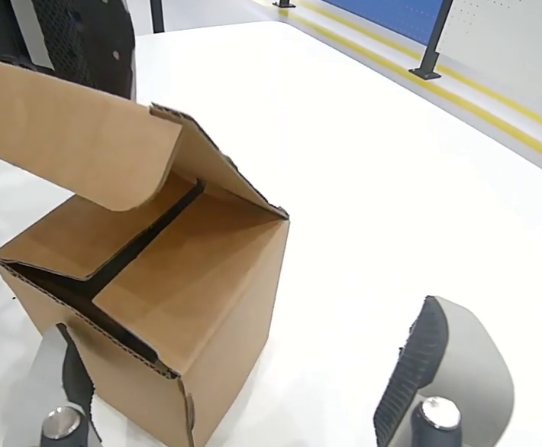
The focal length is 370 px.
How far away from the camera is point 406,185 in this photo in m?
0.32

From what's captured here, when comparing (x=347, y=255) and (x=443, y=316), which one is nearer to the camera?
(x=443, y=316)

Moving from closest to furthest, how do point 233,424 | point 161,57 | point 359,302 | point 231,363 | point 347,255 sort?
1. point 231,363
2. point 233,424
3. point 359,302
4. point 347,255
5. point 161,57

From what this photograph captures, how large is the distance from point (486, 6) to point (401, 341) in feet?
7.63

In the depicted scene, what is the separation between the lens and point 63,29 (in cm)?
13.1

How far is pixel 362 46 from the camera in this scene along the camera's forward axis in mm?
2635

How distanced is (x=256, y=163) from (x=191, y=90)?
159mm

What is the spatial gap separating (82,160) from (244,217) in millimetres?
56

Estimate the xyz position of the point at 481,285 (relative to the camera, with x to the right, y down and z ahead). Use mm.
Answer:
(134, 41, 240)

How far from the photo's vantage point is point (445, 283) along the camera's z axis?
0.24 m

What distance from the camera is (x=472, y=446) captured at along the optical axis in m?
0.07

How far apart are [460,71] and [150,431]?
259.4 cm

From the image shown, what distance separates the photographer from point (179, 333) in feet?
0.32

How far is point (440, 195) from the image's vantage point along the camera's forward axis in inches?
12.38

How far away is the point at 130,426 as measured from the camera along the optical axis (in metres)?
0.15

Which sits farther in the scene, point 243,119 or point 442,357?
point 243,119

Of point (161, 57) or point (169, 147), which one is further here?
point (161, 57)

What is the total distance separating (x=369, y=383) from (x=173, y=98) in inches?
13.83

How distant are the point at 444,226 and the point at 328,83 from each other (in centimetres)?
25.8

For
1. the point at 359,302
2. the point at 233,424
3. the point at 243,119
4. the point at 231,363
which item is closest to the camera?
the point at 231,363

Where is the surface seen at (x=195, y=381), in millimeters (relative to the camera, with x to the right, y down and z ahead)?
(-23, 47, 102)

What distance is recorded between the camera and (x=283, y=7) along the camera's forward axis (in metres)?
3.14

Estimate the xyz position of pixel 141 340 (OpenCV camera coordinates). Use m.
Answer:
(-0.036, 0.033, 0.097)
